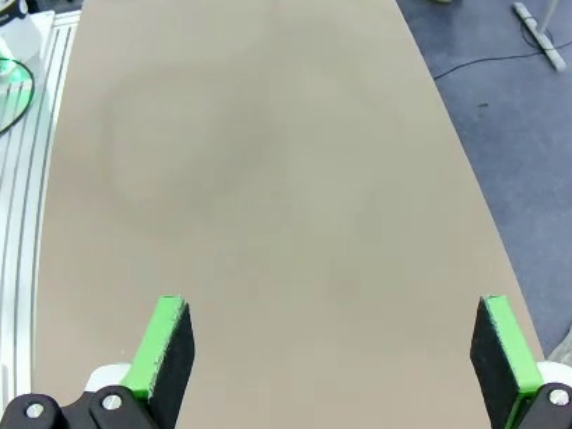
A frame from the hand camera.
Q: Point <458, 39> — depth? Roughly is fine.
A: Somewhere near 2.16 meters.
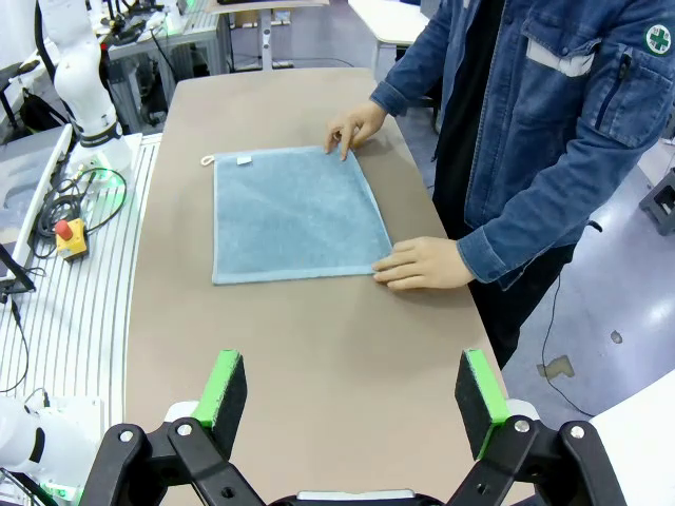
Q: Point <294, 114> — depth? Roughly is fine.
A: Somewhere near 0.93 meters.
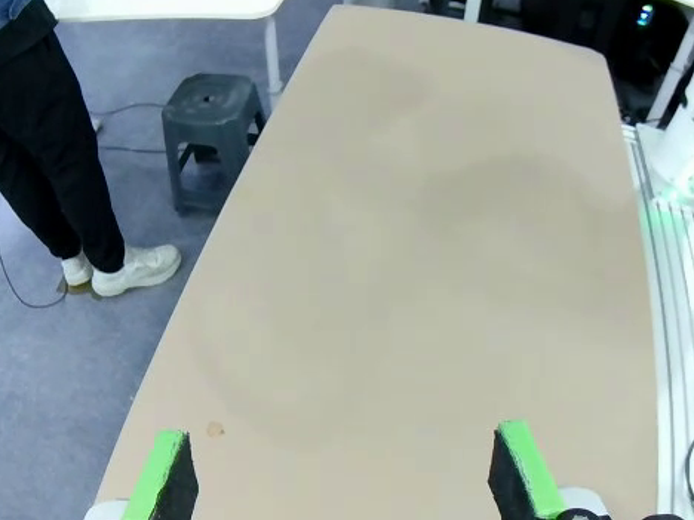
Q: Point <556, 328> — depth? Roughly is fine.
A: Somewhere near 0.62 meters.
